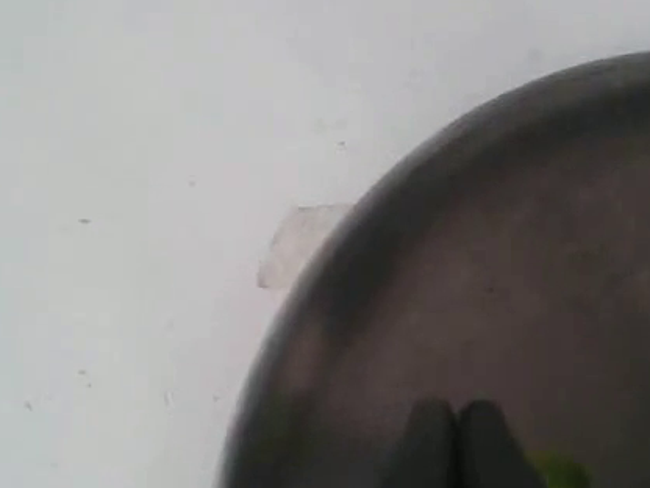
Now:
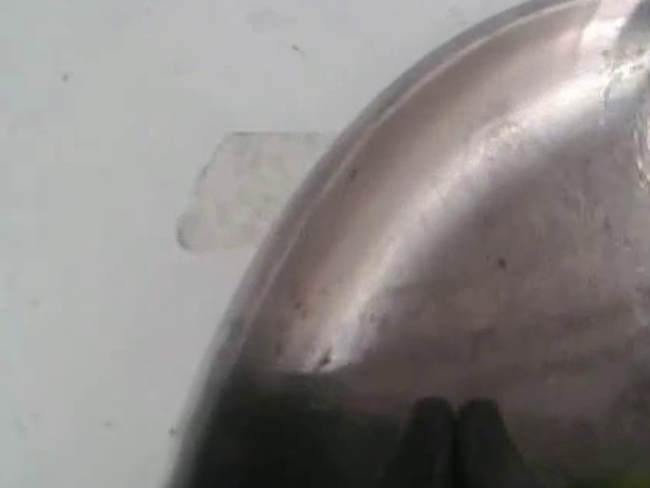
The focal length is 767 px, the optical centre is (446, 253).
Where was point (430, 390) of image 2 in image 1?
[429, 385]
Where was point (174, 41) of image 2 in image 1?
[259, 147]
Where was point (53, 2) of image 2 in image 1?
[184, 130]
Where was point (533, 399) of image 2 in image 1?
[512, 393]
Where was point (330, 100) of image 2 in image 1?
[366, 177]
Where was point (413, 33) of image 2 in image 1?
[433, 118]
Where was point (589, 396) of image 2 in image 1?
[562, 391]
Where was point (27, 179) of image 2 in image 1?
[167, 249]
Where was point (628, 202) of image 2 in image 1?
[608, 237]
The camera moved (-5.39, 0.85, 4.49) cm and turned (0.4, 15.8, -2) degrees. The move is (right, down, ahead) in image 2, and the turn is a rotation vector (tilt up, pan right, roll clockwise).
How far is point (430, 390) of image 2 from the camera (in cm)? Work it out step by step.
Same point in image 1: (429, 385)
Lens distortion: small
Corrected for the turn = (429, 385) rotated by (-0.4, -15.8, 2) degrees = (205, 392)
Disparity in x = 205 − 430 = -225 px
Pixels from centre = 205 − 446 = -241 px
Depth = (focal length × move right − pixels from centre × move ahead) ÷ disparity = (767 × (-5.39) − (-241) × 4.49) ÷ (-225) = (-4134.13 − (-1082.09)) ÷ (-225) = -3052.04 ÷ (-225) = 13.6 cm
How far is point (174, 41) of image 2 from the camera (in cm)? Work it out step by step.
Same point in image 1: (259, 147)
Lens distortion: small
Corrected for the turn = (259, 147) rotated by (-0.4, -15.8, 2) degrees = (17, 129)
Disparity in x = 17 − 174 = -157 px
Pixels from centre = 17 − 446 = -429 px
Depth = (focal length × move right − pixels from centre × move ahead) ÷ disparity = (767 × (-5.39) − (-429) × 4.49) ÷ (-157) = (-4134.13 − (-1926.21)) ÷ (-157) = -2207.92 ÷ (-157) = 14.1 cm
